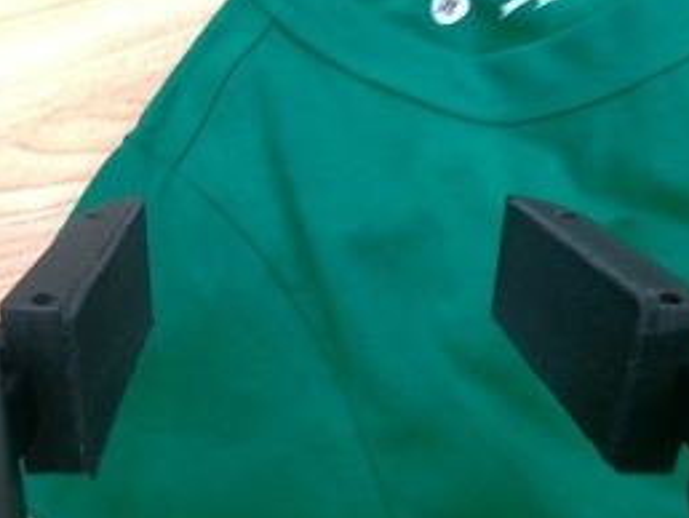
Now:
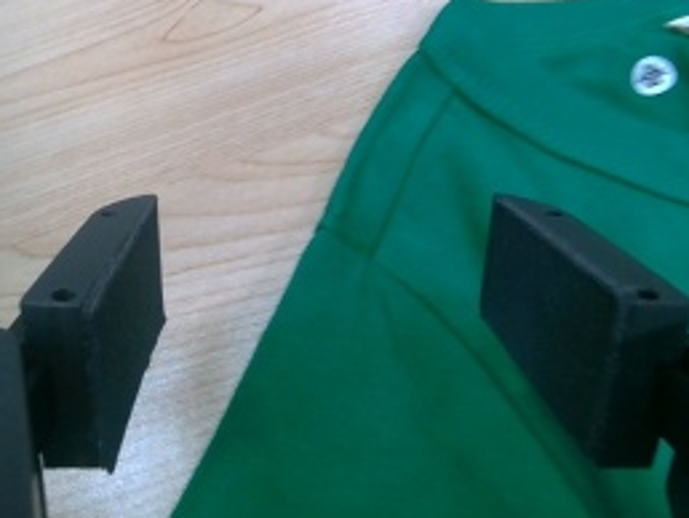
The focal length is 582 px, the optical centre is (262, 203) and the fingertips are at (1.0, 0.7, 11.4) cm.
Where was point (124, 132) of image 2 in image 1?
[15, 74]
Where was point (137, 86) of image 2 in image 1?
[30, 31]
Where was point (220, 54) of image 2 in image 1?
[112, 0]
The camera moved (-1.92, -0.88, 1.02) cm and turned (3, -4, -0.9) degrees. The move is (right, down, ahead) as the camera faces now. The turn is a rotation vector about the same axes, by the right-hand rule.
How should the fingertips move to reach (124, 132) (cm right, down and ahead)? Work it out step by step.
Match in image 1: (15, 74)
Lens distortion: small
With the camera's turn undone = (15, 74) rotated by (-3, 4, 0.9) degrees = (66, 105)
Shift in x = 66 - 124 = -58 px
Pixels from centre = 66 - 262 = -196 px
Depth = (focal length * move right - pixels from centre * move ahead) / shift = (582 * (-1.92) - (-196) * 1.02) / (-58) = (-1117.44 - (-199.92)) / (-58) = -917.52 / (-58) = 15.8 cm
Right of the camera = (x - centre x) * depth / focal length = (124 - 262) * 15.8 / 582 = -3.7 cm
Down from the camera = (y - centre y) * depth / focal length = (132 - 203) * 15.8 / 582 = -1.9 cm
From the fingertips = (right, down, depth) - fingertips = (-3.7, -1.9, 15.8) - (1.0, 0.7, 11.4) = (-4.7, -2.6, 4.4) cm
Would closing now pinch that exact spot? no
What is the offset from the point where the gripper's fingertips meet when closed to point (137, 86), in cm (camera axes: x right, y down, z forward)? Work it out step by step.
Match in image 1: (30, 31)
Lens distortion: small
With the camera's turn undone = (30, 31) rotated by (-3, 4, 0.9) degrees = (81, 64)
Shift in x = 81 - 137 = -56 px
Pixels from centre = 81 - 262 = -181 px
Depth = (focal length * move right - pixels from centre * move ahead) / shift = (582 * (-1.92) - (-181) * 1.02) / (-56) = (-1117.44 - (-184.62)) / (-56) = -932.82 / (-56) = 16.7 cm
Right of the camera = (x - centre x) * depth / focal length = (137 - 262) * 16.7 / 582 = -3.6 cm
Down from the camera = (y - centre y) * depth / focal length = (86 - 203) * 16.7 / 582 = -3.4 cm
From the fingertips = (right, down, depth) - fingertips = (-3.6, -3.4, 16.7) - (1.0, 0.7, 11.4) = (-4.6, -4.1, 5.3) cm
Would closing now pinch that exact spot? no
